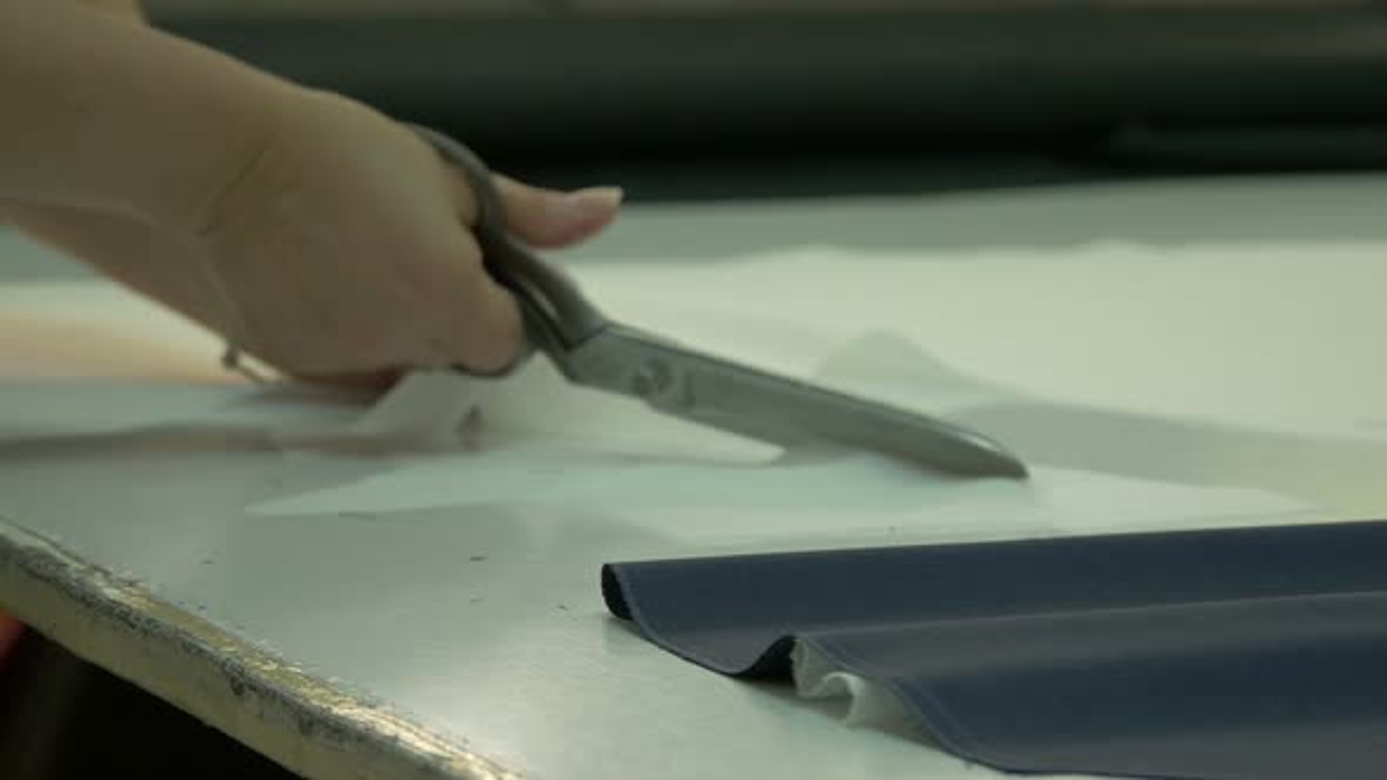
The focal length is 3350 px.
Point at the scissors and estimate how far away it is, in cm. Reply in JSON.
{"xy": [701, 372], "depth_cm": 108.6}
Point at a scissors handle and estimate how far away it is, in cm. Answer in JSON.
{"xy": [518, 261], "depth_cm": 112.2}
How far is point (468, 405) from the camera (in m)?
1.130
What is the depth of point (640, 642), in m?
0.865
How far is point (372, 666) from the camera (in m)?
0.846
